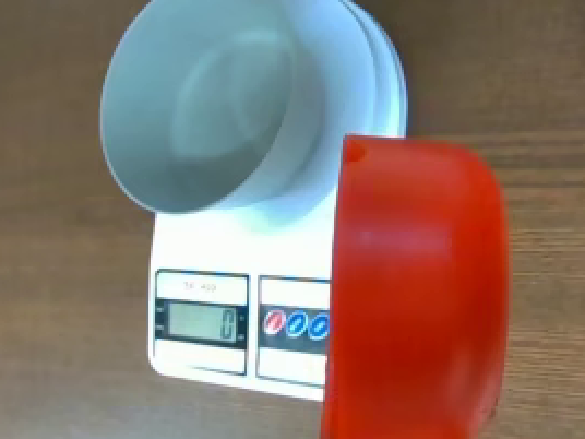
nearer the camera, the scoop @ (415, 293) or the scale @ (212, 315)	the scoop
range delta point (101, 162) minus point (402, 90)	13cm
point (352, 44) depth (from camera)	36cm
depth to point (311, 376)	37cm
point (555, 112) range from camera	33cm
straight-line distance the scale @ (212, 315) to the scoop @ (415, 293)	32cm
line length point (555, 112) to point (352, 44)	10cm
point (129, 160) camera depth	37cm
